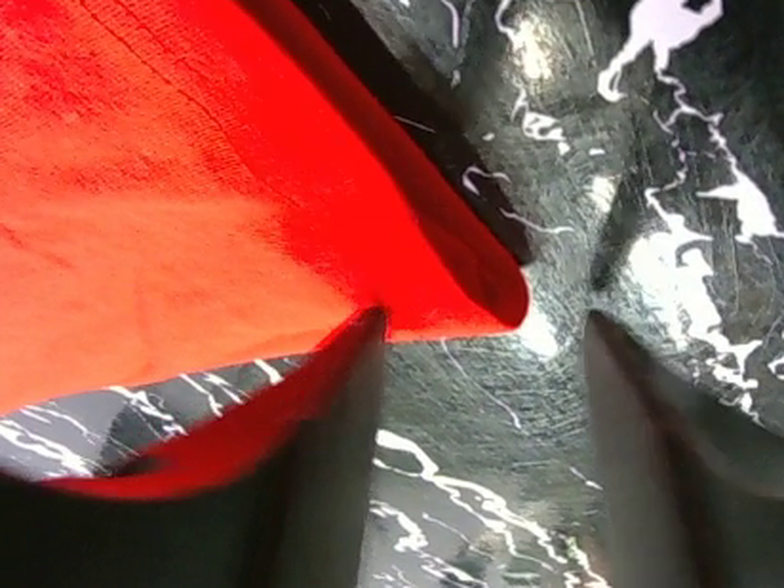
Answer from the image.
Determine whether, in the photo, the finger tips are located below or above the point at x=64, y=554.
above
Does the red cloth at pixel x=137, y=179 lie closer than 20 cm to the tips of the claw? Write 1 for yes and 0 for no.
1
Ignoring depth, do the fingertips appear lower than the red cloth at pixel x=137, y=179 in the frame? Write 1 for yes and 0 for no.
1
